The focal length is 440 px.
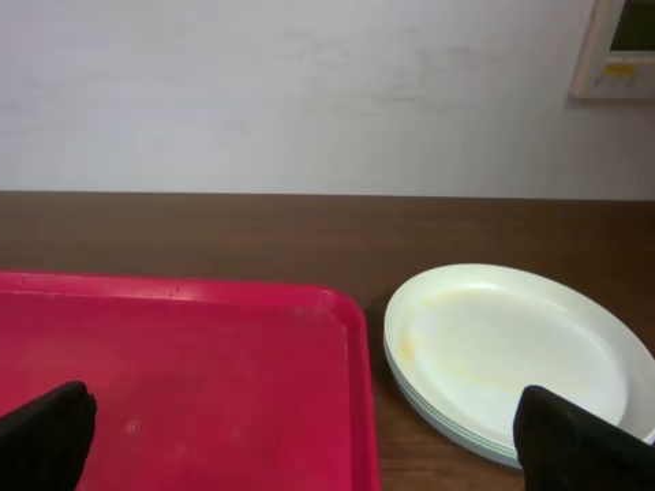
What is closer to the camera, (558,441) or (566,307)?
(558,441)

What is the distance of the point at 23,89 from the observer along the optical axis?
1.791 ft

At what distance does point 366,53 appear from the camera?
54.2 cm

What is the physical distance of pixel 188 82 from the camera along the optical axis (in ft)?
1.804

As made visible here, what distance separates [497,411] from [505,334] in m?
0.082

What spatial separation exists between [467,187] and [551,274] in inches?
7.97

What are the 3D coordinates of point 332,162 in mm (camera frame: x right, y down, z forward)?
(6, -113, 608)

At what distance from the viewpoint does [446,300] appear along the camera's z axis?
15.67 inches

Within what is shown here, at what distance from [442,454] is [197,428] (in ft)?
0.509

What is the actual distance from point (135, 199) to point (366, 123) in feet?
1.078

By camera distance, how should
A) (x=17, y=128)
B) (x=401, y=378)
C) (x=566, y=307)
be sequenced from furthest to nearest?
1. (x=17, y=128)
2. (x=566, y=307)
3. (x=401, y=378)

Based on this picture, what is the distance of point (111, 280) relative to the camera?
39.6cm

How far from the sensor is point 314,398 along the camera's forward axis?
1.007ft

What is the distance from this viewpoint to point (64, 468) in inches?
3.24

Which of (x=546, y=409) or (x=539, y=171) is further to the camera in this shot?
(x=539, y=171)

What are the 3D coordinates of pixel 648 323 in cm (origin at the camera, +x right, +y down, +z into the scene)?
(27.9, 6.8, 39.9)

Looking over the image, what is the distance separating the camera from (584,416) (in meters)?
0.079

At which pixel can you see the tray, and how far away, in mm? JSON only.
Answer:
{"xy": [130, 375], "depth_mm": 316}
